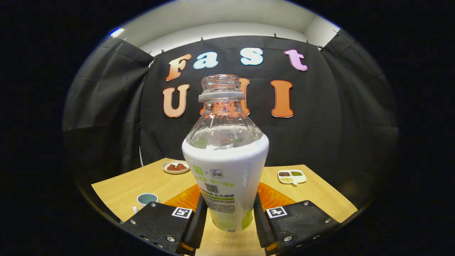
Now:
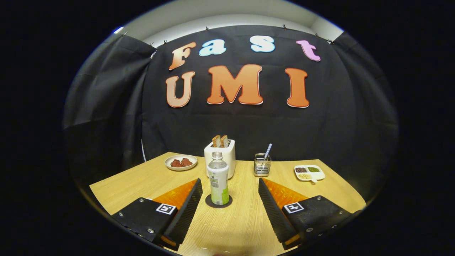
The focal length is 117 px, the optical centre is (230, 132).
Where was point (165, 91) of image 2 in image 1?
[162, 101]
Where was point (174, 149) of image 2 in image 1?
[170, 155]
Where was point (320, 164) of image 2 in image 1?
[303, 169]
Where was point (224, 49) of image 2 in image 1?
[216, 62]
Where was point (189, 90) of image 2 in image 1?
[184, 101]
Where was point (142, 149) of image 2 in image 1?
[140, 155]
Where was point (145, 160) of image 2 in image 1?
[142, 165]
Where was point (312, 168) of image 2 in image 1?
[295, 172]
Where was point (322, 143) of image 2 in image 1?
[307, 149]
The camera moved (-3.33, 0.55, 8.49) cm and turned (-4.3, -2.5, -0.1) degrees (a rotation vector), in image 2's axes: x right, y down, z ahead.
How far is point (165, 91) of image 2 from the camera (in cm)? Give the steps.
Match in image 1: (162, 101)
Lens distortion: too large to triangulate
Estimated depth ≈ 81.6 cm
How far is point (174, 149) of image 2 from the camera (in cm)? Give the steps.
Match in image 1: (170, 155)
Lens distortion: too large to triangulate
Estimated depth ≈ 88.1 cm
